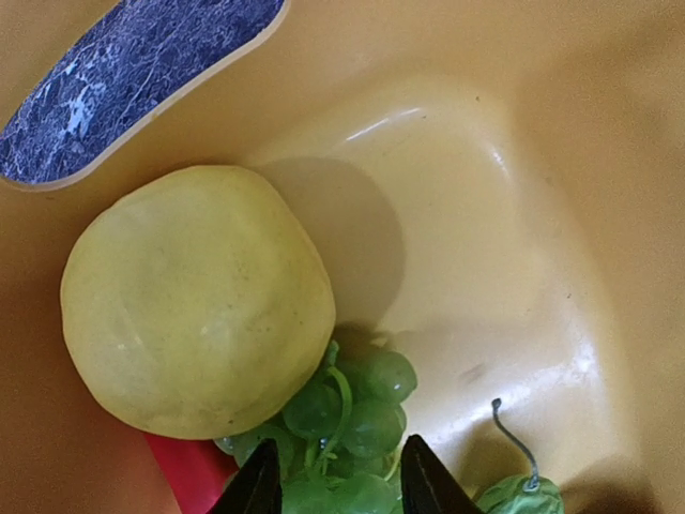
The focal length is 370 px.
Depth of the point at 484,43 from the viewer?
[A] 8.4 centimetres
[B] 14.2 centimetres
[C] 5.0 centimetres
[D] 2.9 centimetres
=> [A] 8.4 centimetres
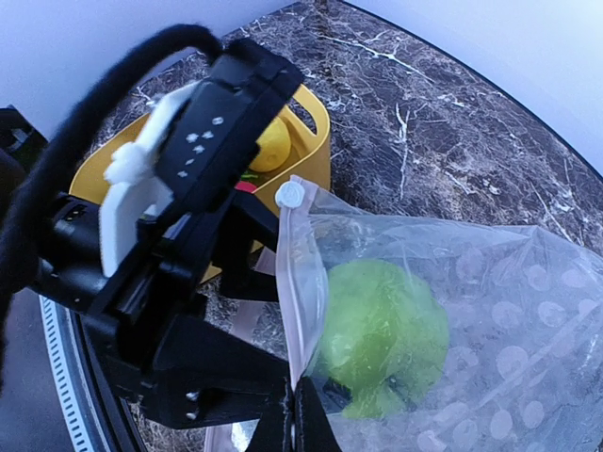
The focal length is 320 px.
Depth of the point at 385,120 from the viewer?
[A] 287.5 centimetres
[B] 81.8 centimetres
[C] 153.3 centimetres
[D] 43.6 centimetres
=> [D] 43.6 centimetres
